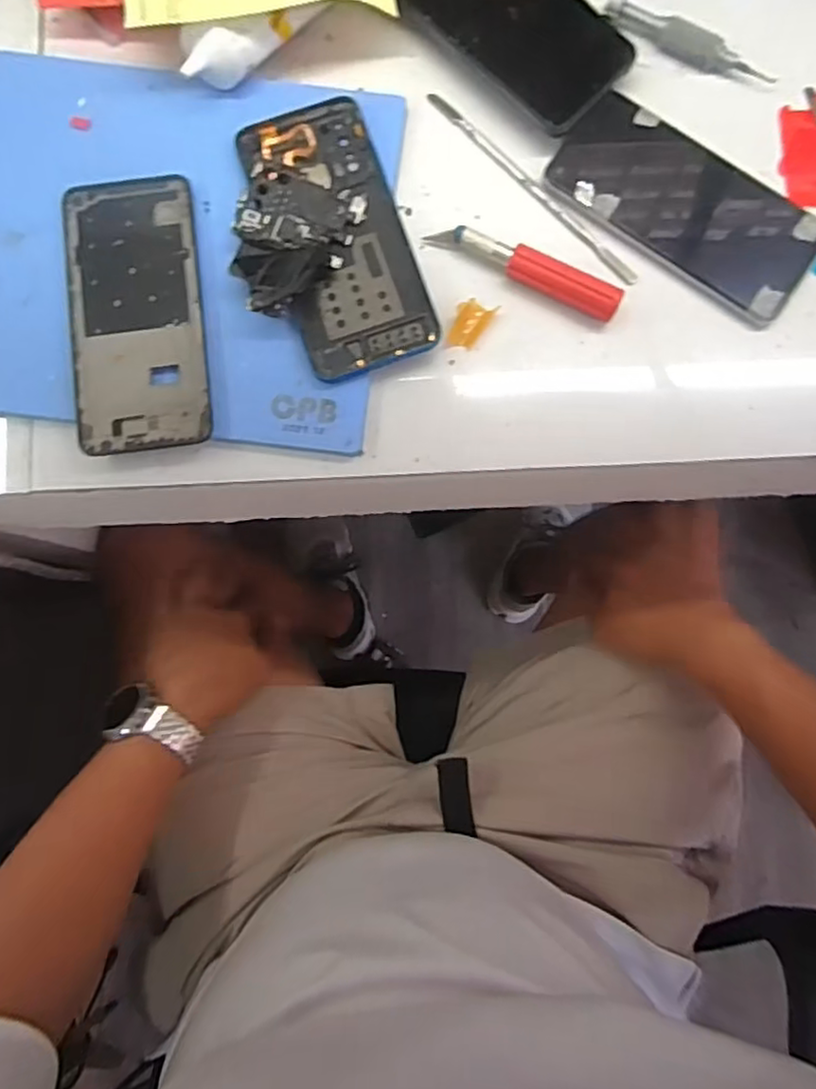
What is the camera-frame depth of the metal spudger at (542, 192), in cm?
38.0
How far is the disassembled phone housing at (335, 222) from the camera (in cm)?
36.6
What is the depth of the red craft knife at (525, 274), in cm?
36.7
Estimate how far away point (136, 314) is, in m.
0.354
